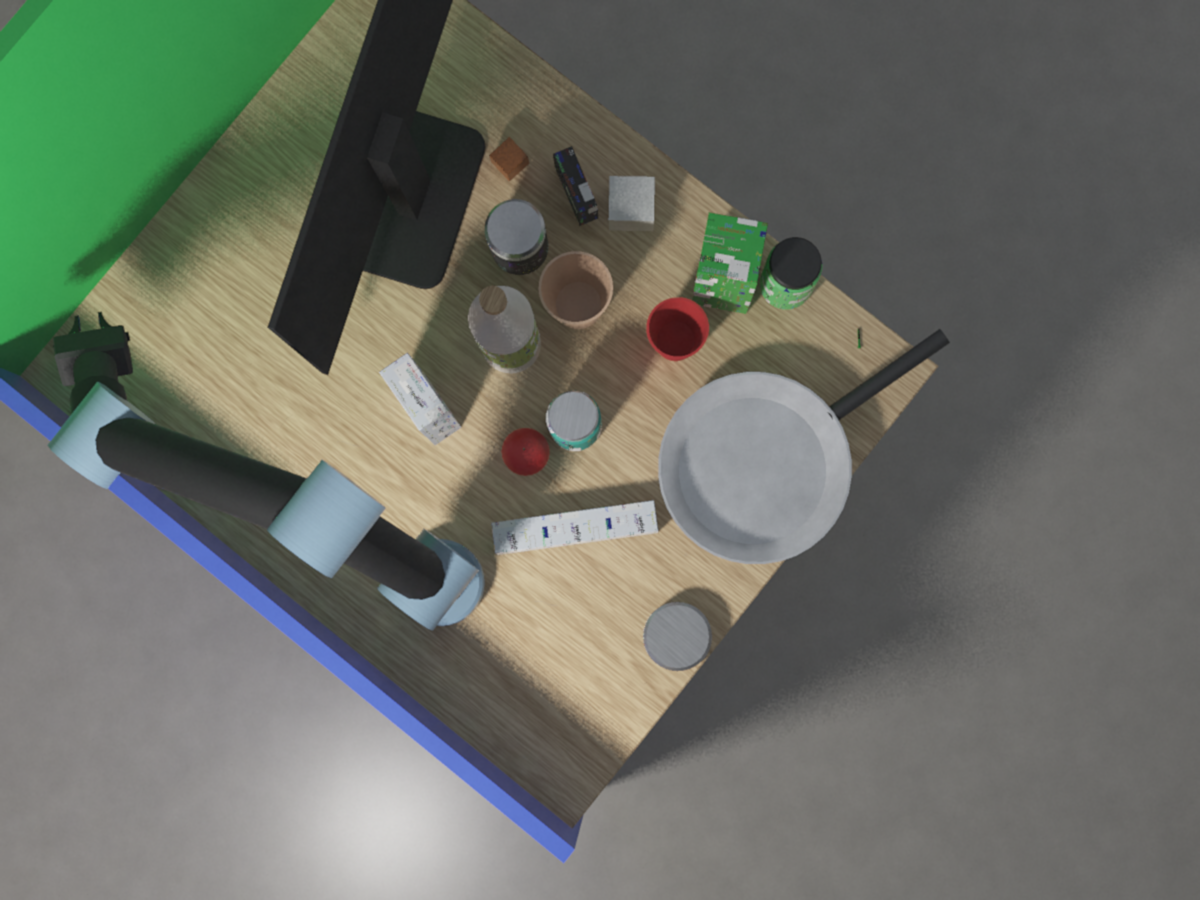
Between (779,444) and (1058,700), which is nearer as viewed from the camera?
(779,444)

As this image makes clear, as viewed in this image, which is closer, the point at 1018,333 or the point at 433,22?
the point at 433,22

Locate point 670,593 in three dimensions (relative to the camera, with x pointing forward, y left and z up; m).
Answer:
(2.186, -0.089, -0.180)

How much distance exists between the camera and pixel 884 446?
287.6 centimetres

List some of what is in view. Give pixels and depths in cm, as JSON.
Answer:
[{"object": "cup", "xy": [677, 328], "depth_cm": 221.7}, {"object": "block", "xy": [509, 159], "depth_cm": 221.2}]

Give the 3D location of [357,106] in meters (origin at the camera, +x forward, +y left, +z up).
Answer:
(1.856, 0.259, 0.367)

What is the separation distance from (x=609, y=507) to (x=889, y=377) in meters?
0.38

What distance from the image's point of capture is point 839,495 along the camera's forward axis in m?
2.16

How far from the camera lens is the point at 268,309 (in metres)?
2.23

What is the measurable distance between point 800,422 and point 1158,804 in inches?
42.32

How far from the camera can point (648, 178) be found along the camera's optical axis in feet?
7.17

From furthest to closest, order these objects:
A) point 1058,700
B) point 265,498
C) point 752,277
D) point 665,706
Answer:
point 1058,700 > point 665,706 > point 752,277 > point 265,498

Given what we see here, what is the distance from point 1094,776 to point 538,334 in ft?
4.21

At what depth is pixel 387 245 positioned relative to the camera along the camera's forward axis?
2.23 m

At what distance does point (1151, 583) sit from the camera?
9.331ft

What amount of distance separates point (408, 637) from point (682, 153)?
3.662ft

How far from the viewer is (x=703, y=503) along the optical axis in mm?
2193

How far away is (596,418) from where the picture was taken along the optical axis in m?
2.11
